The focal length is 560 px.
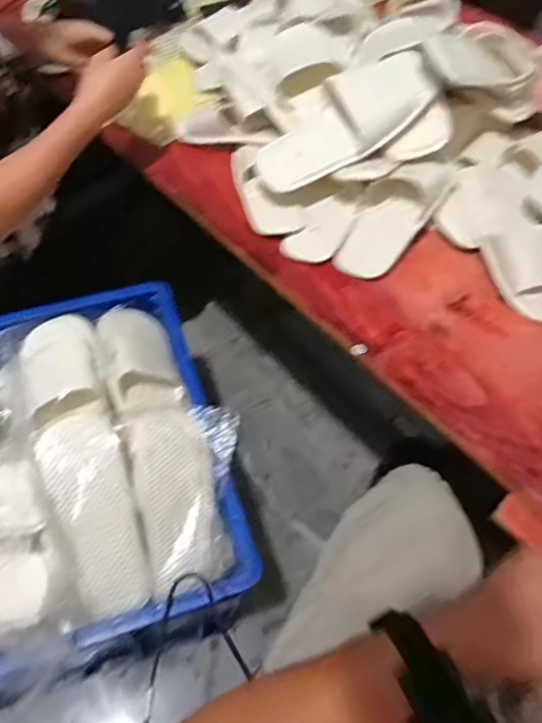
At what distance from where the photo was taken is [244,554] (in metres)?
0.711

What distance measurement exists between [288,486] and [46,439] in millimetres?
631

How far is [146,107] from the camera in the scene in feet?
3.191

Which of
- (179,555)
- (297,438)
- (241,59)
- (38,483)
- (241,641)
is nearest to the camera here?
(38,483)

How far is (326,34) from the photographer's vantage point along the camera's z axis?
85.7 centimetres

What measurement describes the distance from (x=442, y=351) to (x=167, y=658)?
2.353ft

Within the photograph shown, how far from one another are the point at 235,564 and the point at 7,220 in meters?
0.541

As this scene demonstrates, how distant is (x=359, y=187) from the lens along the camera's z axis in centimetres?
83.2

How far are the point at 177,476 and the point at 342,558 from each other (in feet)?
0.742

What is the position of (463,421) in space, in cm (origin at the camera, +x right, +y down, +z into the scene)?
(22.0, 6.5, 69.4)

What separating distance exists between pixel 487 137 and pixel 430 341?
0.417m

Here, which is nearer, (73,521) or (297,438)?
(73,521)

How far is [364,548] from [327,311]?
0.292m

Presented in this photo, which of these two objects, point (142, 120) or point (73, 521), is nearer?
point (73, 521)

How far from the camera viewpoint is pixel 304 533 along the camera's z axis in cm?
115.4

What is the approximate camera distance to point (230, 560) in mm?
728

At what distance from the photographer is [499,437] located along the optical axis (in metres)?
0.694

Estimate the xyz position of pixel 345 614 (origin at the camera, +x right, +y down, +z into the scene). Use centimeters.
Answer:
(6.9, 24.5, 60.1)

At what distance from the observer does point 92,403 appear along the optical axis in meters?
0.682

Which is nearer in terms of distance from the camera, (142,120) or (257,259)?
(257,259)

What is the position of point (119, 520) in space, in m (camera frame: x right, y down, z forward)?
(-0.187, 0.188, 0.687)

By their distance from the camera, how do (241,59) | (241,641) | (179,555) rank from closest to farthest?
1. (179,555)
2. (241,59)
3. (241,641)

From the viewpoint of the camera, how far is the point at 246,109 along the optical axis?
84.5cm
